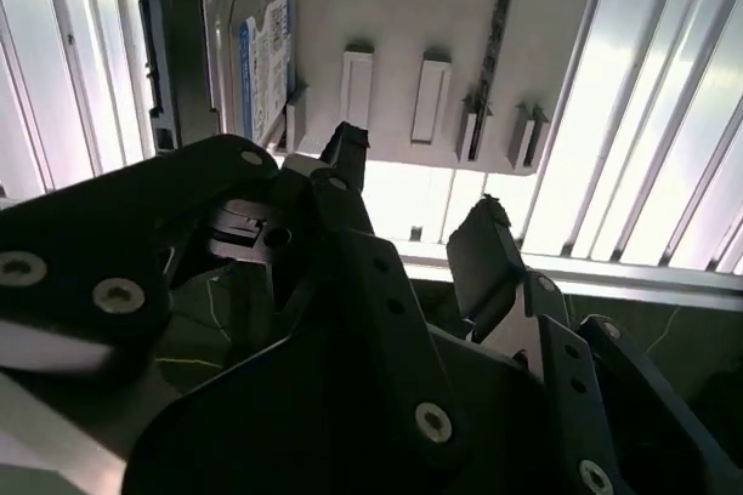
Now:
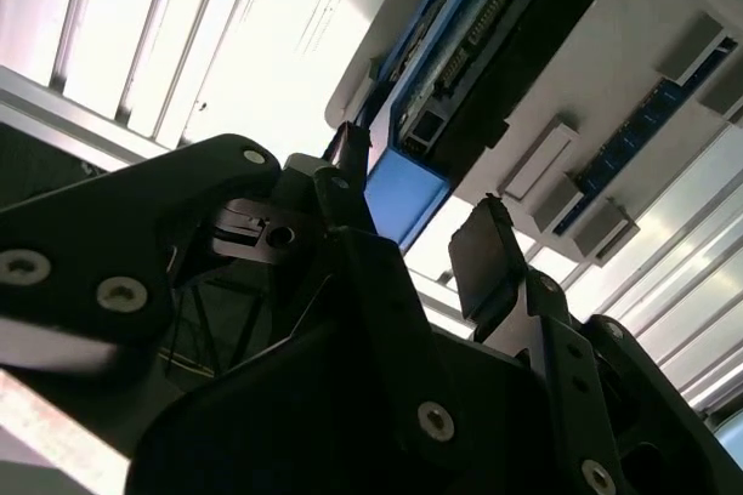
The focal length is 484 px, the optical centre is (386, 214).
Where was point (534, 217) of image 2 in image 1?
[456, 152]
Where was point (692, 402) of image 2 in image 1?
[739, 267]
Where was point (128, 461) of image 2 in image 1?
on the gripper
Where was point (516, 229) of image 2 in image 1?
[450, 169]
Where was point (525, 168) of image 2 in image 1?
[418, 113]
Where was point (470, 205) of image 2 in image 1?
[400, 164]
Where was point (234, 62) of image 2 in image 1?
hidden
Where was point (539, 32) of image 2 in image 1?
[181, 39]
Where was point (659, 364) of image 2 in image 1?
[679, 242]
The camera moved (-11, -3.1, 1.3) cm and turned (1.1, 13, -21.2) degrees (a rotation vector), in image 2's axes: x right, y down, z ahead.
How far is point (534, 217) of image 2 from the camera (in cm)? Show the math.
In image 1: (456, 152)
Lens distortion: small
Without the rotation = (456, 152) rotated by (-1.1, -13, 21.2) degrees = (364, 171)
Shift in x = 364 - 534 = -170 px
Pixels from centre = 364 - 386 = -22 px
Depth = (focal length * move right - pixels from centre * move ahead) / shift = (484 * (-11) - (-22) * 1.3) / (-170) = (-5324 - (-28.6)) / (-170) = -5295.4 / (-170) = 31.1 cm
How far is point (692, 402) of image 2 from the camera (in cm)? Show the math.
In image 1: (739, 267)
Lens distortion: small
Without the rotation = (739, 267) rotated by (-1.1, -13, 21.2) degrees = (558, 361)
Shift in x = 558 - 692 = -134 px
Pixels from centre = 558 - 386 = 172 px
Depth = (focal length * move right - pixels from centre * move ahead) / shift = (484 * (-11) - 172 * 1.3) / (-134) = (-5324 - 223.6) / (-134) = -5547.6 / (-134) = 41.4 cm
